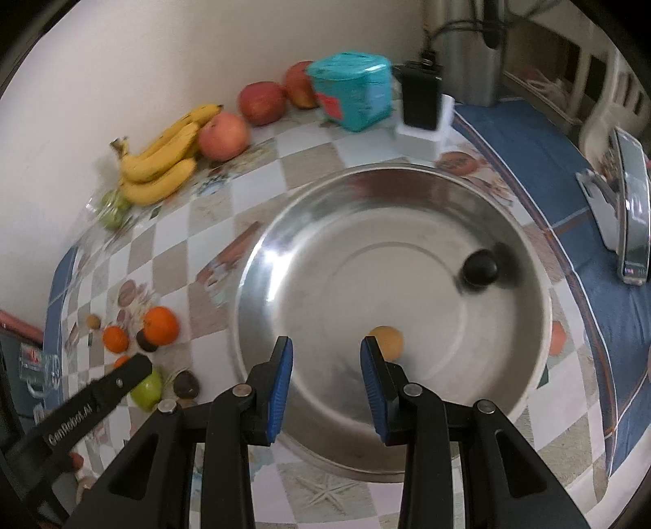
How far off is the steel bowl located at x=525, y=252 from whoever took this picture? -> about 13.7 centimeters
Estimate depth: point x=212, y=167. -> about 31.1 centimeters
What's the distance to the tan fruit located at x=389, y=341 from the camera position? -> about 15.3 centimeters
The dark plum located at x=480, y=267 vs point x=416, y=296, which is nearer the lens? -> the dark plum located at x=480, y=267
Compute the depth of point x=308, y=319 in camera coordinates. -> about 19.4 centimeters
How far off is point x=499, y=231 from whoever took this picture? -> about 15.7 centimeters
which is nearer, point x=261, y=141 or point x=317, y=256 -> point x=317, y=256
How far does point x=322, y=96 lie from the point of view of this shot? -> about 24.1 centimeters
